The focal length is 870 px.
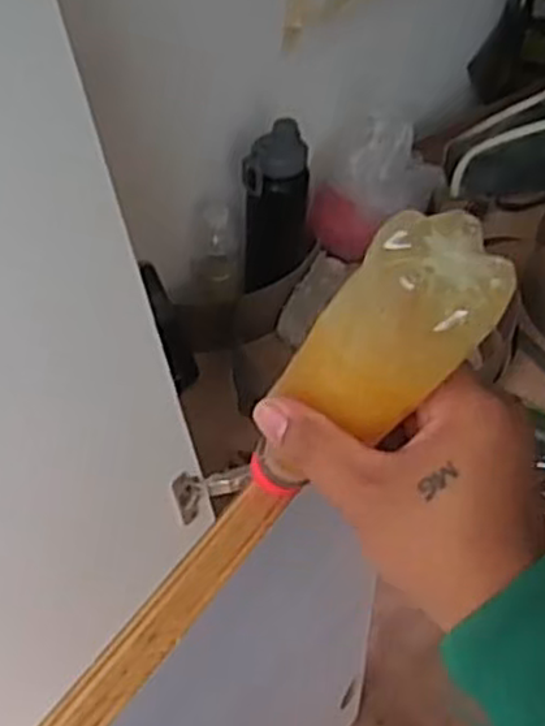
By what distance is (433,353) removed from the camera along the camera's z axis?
1.031ft

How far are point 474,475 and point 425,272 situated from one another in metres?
0.09

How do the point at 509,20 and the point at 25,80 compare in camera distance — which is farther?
the point at 509,20

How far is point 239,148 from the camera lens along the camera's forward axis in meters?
1.13

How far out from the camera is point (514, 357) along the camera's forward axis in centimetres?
116.0

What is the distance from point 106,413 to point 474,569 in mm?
417

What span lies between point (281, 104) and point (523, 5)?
61.3 cm

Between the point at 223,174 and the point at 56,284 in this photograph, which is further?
the point at 223,174

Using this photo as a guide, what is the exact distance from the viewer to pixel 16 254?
64.3 centimetres

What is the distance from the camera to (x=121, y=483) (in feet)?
2.28

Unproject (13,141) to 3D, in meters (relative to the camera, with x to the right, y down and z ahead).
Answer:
(-0.184, -0.156, 0.627)

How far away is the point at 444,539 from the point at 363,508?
32 mm

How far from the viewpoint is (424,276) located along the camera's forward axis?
0.29m

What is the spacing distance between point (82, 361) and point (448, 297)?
0.44 m

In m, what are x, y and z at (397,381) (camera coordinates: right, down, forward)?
(0.047, 0.007, 0.332)

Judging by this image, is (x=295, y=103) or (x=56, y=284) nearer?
(x=56, y=284)

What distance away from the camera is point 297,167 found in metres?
1.07

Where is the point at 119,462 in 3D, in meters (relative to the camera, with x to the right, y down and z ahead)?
(-0.123, 0.080, 0.692)

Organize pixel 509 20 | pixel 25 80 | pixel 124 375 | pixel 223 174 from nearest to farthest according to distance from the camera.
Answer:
pixel 25 80, pixel 124 375, pixel 223 174, pixel 509 20

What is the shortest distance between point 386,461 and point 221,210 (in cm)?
78.6

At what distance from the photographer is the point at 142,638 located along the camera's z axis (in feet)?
1.22

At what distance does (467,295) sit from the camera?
289mm

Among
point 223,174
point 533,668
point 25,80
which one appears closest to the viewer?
point 533,668
